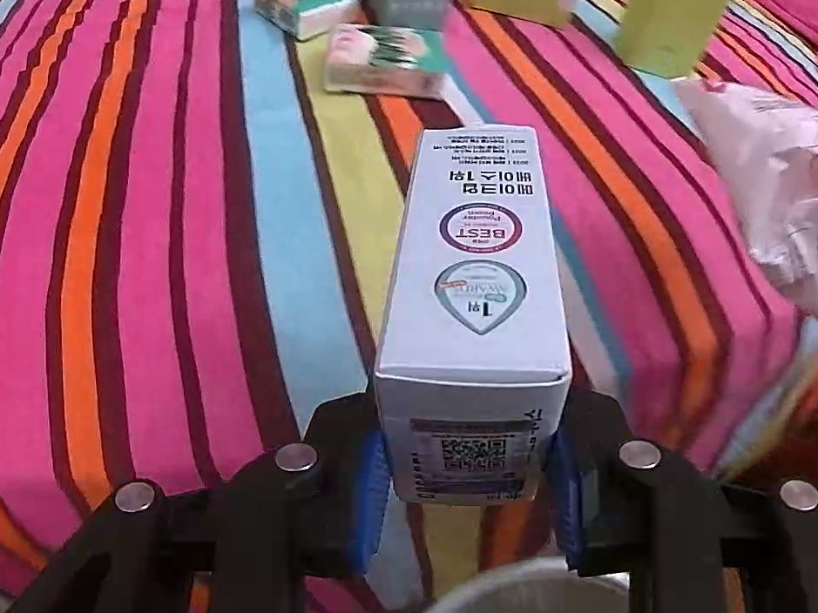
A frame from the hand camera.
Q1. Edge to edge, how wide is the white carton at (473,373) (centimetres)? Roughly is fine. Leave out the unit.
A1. 3

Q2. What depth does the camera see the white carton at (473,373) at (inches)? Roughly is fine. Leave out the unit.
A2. 3

